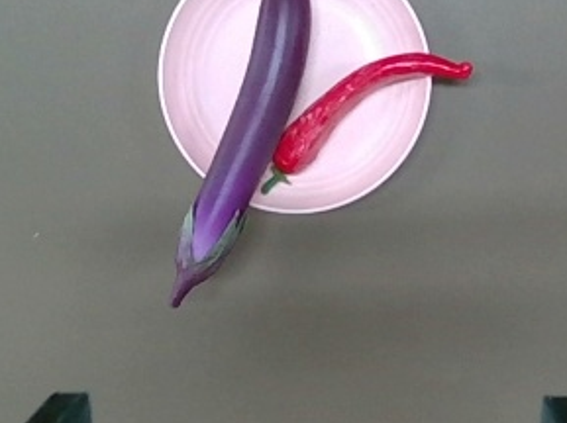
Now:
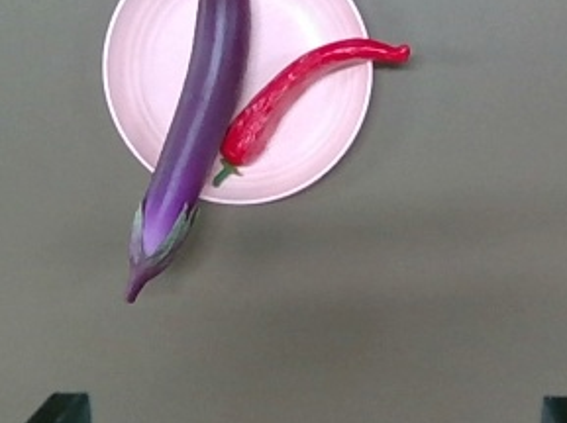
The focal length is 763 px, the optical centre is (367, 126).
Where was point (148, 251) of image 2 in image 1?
[196, 257]
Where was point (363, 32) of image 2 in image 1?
[424, 46]
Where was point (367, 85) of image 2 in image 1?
[425, 100]
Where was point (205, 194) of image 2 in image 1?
[254, 202]
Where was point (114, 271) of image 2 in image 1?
[152, 274]
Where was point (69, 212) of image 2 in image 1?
[112, 212]
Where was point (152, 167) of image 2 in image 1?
[203, 172]
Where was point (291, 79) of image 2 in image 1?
[349, 90]
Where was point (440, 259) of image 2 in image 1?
[484, 279]
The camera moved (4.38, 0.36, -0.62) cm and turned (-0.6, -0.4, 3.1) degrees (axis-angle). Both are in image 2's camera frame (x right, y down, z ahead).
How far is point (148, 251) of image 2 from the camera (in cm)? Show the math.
Match in image 1: (196, 257)
Lens distortion: small
With the camera's turn undone = (196, 257) rotated by (0.6, 0.4, -3.1) degrees = (209, 257)
Parallax in x = 209 - 148 = 61 px
Pixels from centre = 209 - 367 = -158 px
Depth = (focal length × move right - pixels from centre × move ahead) / parallax = (763 × 4.38 - (-158) × (-0.62)) / 61 = (3341.94 - 97.96) / 61 = 3243.98 / 61 = 53.2 cm
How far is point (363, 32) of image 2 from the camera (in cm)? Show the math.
Match in image 1: (424, 46)
Lens distortion: small
With the camera's turn undone = (424, 46) rotated by (0.6, 0.4, -3.1) degrees = (425, 35)
Parallax in x = 425 - 363 = 62 px
Pixels from centre = 425 - 367 = 58 px
Depth = (focal length × move right - pixels from centre × move ahead) / parallax = (763 × 4.38 - 58 × (-0.62)) / 62 = (3341.94 - (-35.96)) / 62 = 3377.9 / 62 = 54.5 cm
